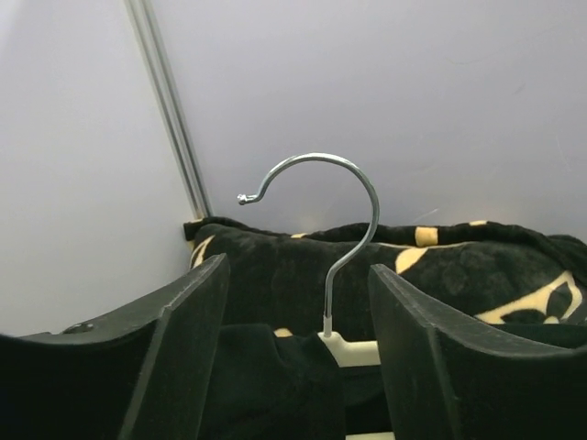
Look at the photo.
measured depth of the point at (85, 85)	21.5 inches
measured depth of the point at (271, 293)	21.0 inches
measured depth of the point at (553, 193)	19.7 inches
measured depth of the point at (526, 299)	16.4 inches
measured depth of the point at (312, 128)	23.9 inches
